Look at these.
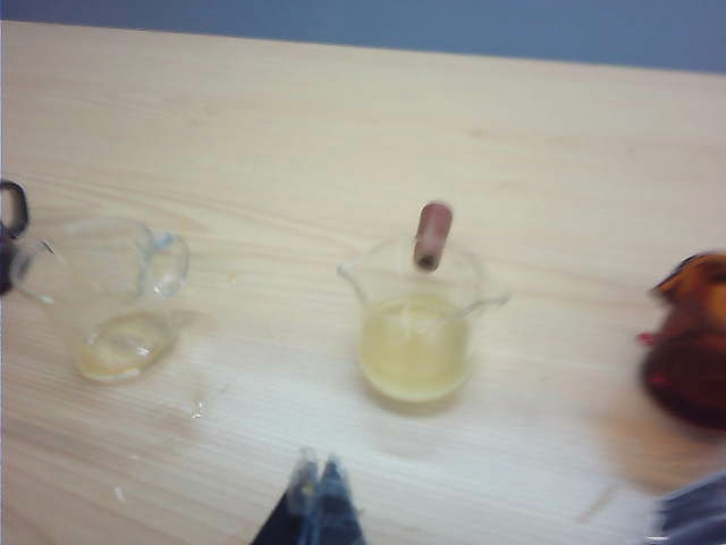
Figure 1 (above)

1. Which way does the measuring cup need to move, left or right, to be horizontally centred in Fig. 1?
right
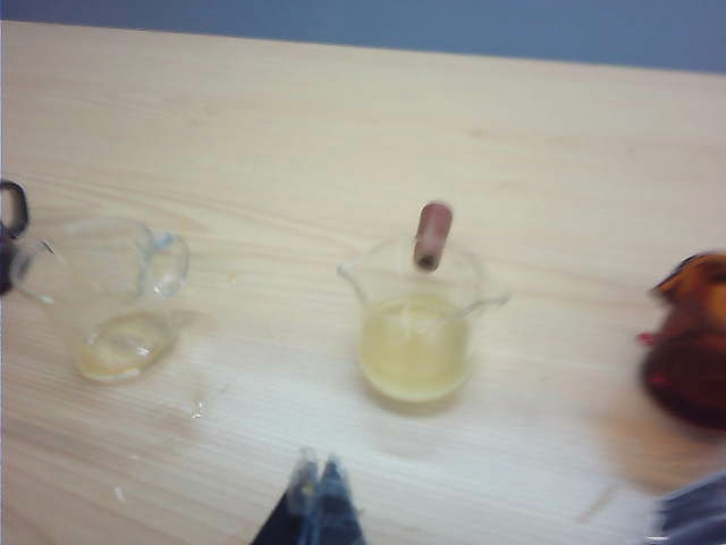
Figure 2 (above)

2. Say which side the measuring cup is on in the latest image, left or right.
left
